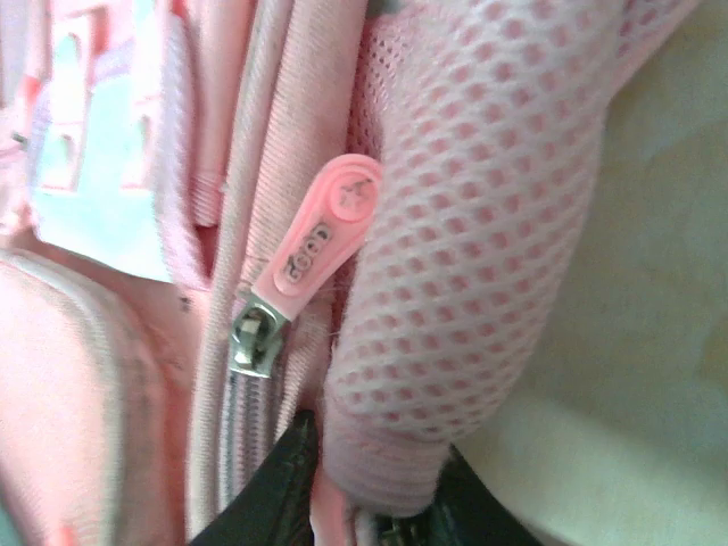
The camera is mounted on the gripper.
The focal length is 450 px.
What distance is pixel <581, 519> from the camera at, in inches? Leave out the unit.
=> 3.8
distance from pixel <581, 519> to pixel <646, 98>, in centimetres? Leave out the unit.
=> 8.9
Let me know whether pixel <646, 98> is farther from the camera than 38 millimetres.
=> Yep
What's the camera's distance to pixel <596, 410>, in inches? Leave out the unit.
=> 3.7
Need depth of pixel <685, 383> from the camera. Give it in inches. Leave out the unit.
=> 3.3
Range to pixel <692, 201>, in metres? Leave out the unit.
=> 0.084
